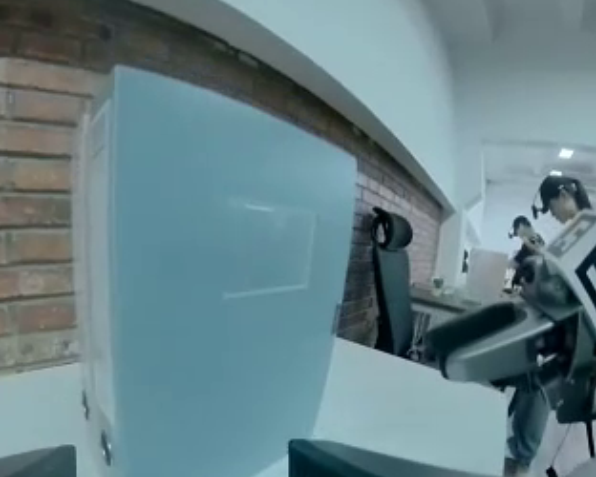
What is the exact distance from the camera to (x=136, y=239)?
5.05 inches

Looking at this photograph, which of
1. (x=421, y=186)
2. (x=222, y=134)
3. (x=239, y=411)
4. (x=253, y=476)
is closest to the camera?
(x=222, y=134)

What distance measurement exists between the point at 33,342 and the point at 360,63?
115.7cm

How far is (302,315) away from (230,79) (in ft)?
2.11

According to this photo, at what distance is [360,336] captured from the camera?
4.643 ft

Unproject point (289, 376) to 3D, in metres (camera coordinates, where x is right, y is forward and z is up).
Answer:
(-0.002, 0.249, -0.124)

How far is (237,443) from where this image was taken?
0.20 m

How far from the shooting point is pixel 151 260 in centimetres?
13.6

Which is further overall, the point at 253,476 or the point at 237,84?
the point at 237,84

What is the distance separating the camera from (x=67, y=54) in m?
0.37

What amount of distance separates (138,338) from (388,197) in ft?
5.19

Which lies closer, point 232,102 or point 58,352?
point 232,102

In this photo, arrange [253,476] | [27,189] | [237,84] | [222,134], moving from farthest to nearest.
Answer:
[237,84], [27,189], [253,476], [222,134]

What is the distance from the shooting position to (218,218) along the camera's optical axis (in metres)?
0.17

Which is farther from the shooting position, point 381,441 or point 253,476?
point 381,441

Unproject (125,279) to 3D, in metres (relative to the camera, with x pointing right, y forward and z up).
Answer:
(-0.084, 0.124, -0.018)

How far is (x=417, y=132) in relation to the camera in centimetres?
152.8

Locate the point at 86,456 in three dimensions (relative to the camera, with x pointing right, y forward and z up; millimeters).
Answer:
(-202, 184, -225)

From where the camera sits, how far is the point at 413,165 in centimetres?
159.7

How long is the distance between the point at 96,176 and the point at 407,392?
563 millimetres

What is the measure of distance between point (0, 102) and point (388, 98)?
3.985 feet

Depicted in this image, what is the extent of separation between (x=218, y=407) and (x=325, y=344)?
14.2 cm

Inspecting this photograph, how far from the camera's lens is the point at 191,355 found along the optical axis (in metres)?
0.16
